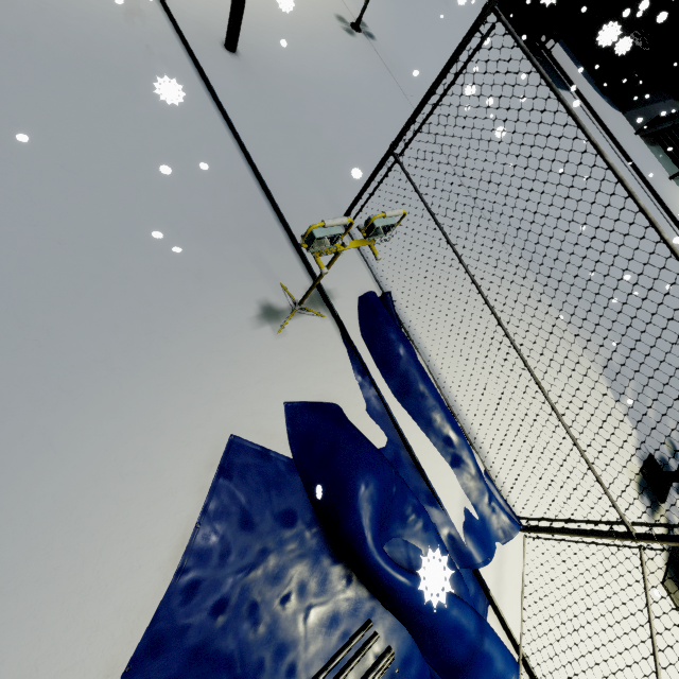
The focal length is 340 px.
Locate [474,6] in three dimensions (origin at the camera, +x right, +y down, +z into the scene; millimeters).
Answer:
(6188, -15216, 15531)

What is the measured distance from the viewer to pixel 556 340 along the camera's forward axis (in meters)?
7.08

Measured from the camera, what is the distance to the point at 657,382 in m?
9.10

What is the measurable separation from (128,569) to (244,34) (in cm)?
829

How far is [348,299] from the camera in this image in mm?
4910

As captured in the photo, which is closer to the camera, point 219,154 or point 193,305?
point 193,305

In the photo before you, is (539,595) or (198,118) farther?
(198,118)

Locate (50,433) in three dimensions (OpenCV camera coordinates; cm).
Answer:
(-252, 82, 296)

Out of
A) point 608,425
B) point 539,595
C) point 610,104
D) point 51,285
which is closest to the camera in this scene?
point 51,285

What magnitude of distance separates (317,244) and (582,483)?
19.7 feet

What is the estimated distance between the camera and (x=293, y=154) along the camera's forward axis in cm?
558

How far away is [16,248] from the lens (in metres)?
3.38

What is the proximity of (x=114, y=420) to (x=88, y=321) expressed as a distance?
1051 mm

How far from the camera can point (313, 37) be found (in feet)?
24.2

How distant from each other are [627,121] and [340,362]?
26.8 metres

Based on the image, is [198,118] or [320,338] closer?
[320,338]

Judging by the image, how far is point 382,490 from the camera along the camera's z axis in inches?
143

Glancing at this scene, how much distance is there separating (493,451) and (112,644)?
4.77m

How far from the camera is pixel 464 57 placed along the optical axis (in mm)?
12141

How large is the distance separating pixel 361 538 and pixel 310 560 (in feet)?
2.02

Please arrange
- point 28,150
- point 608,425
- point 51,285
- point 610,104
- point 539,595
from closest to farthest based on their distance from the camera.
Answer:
point 51,285
point 28,150
point 539,595
point 608,425
point 610,104

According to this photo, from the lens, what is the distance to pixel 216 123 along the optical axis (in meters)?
5.28

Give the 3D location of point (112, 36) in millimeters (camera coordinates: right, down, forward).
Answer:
(-3346, -4475, 5016)
